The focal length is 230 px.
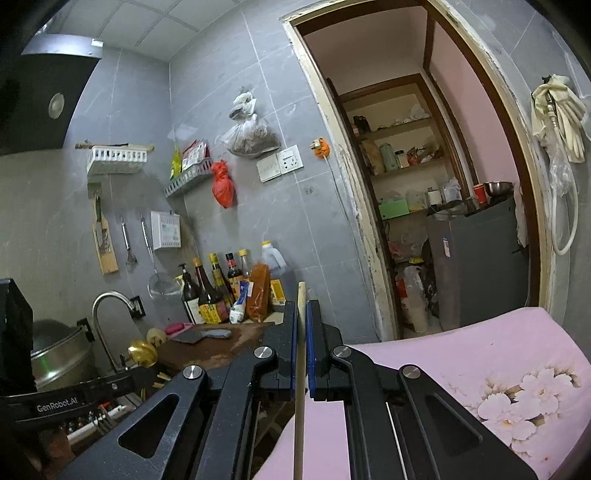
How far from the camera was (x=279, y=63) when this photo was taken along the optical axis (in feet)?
2.250

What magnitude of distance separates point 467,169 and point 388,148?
72.0cm

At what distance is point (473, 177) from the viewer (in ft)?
4.269

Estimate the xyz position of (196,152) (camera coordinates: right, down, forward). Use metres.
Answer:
(-0.414, -0.402, 0.815)

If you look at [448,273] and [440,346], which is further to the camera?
[448,273]

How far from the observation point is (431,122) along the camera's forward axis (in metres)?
1.520

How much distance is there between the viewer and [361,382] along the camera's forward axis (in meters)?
0.061

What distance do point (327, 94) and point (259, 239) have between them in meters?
0.602

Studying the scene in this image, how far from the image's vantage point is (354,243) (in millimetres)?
728

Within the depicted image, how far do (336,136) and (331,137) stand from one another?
17mm

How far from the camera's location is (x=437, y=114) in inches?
54.84

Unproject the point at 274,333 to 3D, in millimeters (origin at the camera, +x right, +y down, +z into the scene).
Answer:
(-10, 36, 93)

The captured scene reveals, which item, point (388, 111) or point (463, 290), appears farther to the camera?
point (388, 111)

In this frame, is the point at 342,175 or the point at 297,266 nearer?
the point at 342,175

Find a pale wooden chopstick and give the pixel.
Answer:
(301,332)

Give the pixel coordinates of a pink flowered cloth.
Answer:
(480, 354)

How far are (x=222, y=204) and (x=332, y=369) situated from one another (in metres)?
0.827

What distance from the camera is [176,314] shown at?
821 millimetres

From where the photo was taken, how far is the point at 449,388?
0.741ft

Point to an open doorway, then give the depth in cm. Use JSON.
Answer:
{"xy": [443, 221], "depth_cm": 94.8}
